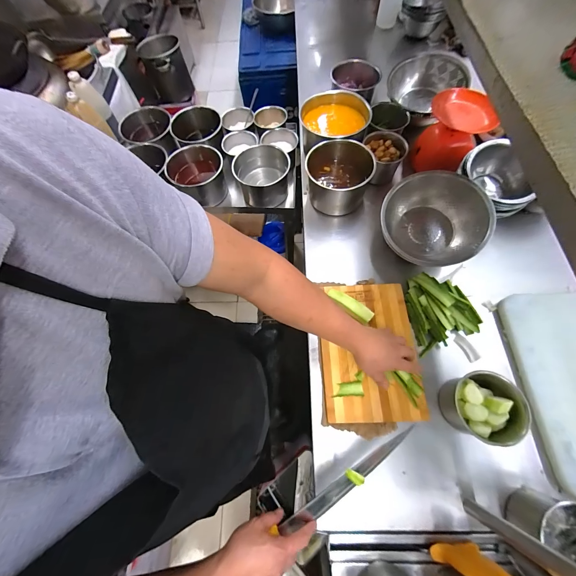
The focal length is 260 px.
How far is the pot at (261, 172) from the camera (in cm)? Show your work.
Endpoints: (260, 144), (260, 208)
Physical size ~ 21.1 cm
Size in pixels = 208 - 144 = 64 px
Distance from the camera = focal length * physical size / size in pixels = 260 * 21.1 / 64 = 85.7 cm
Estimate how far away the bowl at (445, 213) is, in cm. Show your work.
Endpoints: (380, 219), (496, 219)
Physical size ~ 27.9 cm
Size in pixels = 496 - 380 = 116 px
Distance from the camera = focal length * physical size / size in pixels = 260 * 27.9 / 116 = 62.5 cm
